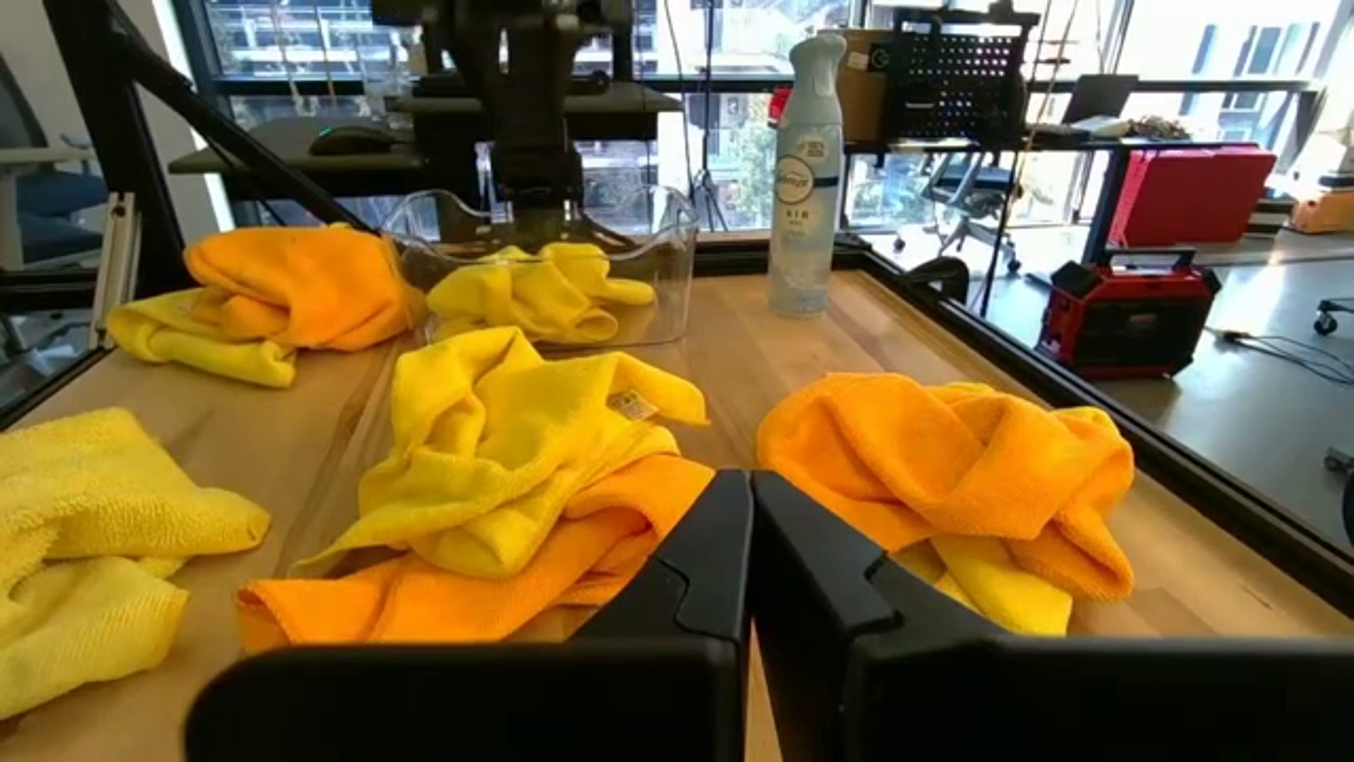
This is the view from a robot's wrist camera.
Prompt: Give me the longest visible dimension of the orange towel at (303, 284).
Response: Best guess, 156 mm.

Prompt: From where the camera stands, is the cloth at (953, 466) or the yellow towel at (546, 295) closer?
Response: The cloth is in front.

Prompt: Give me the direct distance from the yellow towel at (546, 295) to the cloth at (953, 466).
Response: Close to 338 mm.

